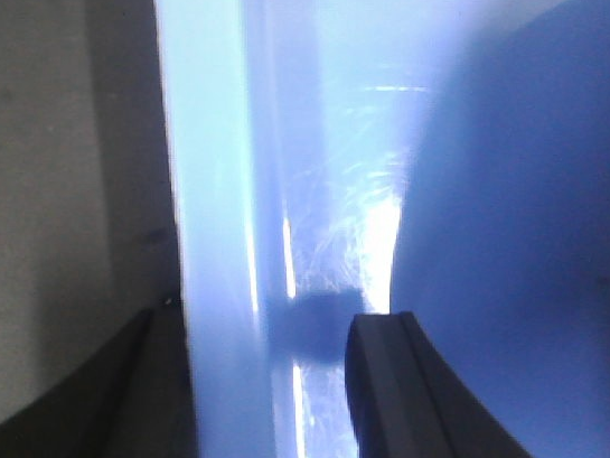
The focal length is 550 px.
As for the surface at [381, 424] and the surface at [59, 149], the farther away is the surface at [59, 149].
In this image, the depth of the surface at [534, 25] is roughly 0.140 m.
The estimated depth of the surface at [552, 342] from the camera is 0.151 m.
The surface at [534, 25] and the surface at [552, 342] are 0.082 m apart.
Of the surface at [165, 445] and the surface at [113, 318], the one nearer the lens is the surface at [165, 445].
